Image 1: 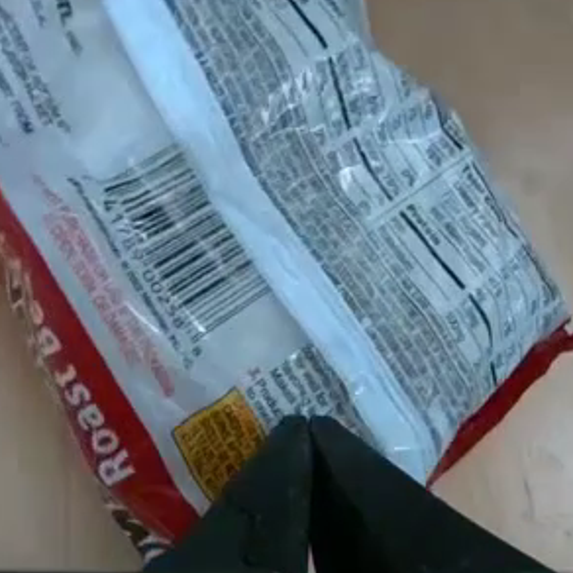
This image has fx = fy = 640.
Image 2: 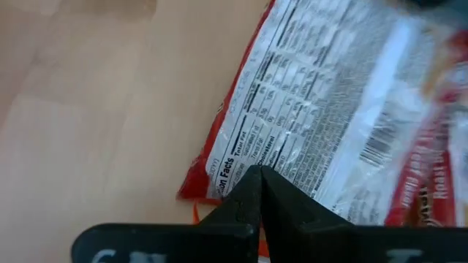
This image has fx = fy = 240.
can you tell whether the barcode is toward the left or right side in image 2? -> right
